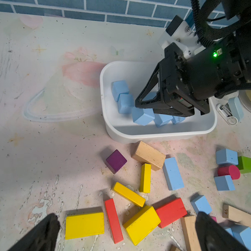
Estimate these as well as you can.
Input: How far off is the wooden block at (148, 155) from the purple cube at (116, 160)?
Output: Roughly 2.5 inches in a straight line.
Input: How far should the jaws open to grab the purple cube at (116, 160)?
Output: Just about 1.3 inches.
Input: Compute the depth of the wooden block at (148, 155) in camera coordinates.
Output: 10.9 inches, roughly.
